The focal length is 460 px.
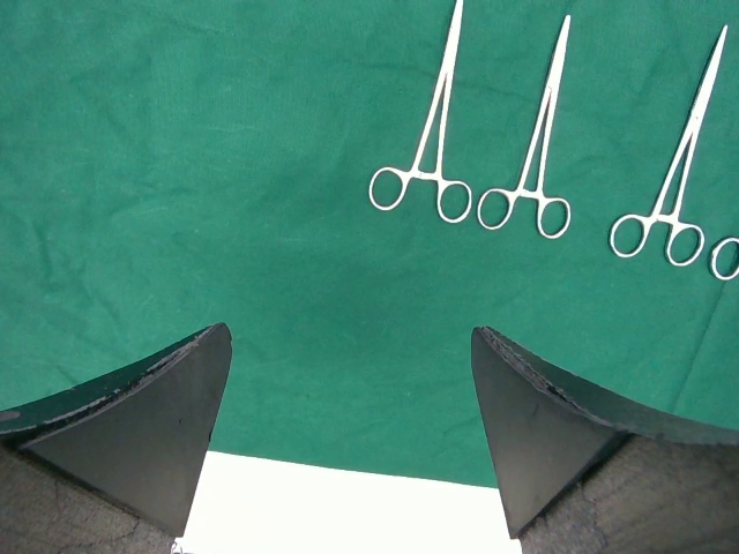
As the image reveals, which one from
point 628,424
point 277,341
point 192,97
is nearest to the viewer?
point 628,424

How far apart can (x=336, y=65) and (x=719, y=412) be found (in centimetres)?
39.9

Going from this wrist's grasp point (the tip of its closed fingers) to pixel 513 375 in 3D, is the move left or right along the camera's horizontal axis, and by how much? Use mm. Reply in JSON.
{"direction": "right", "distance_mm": 40}

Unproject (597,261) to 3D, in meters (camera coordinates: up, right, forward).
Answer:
(0.015, 0.166, 0.326)

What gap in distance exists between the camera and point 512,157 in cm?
30.3

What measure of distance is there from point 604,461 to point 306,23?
0.940 feet

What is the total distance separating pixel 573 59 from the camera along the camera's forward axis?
0.949 feet

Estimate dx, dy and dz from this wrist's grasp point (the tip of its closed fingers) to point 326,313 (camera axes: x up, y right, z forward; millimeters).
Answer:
(-5, -24, 173)

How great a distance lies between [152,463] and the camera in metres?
0.097

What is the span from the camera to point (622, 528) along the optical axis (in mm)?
65

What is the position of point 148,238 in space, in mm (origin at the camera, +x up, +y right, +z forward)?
(29, -146, 301)

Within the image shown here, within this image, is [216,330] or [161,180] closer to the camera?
[216,330]

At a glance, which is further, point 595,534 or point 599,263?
point 599,263

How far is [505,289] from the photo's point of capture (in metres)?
0.327

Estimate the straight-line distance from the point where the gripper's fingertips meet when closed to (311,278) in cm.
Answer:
17.0

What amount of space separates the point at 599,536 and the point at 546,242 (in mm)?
273

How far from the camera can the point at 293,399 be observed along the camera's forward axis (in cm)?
33.8

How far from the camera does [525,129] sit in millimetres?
299

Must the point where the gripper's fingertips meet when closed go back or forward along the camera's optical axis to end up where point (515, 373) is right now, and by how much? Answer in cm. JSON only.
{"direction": "back", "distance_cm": 4.3}

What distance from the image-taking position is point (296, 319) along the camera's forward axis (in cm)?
32.2

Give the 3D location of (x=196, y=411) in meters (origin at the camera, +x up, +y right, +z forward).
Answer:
(-0.034, -0.045, 0.120)

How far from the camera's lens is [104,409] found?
8.0 cm

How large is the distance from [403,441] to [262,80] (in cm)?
27.6

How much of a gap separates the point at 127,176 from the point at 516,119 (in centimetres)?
25.6

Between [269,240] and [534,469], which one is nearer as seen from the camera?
[534,469]

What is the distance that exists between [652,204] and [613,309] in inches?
3.13

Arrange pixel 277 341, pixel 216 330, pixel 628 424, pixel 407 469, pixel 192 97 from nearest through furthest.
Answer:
pixel 628 424
pixel 216 330
pixel 192 97
pixel 277 341
pixel 407 469
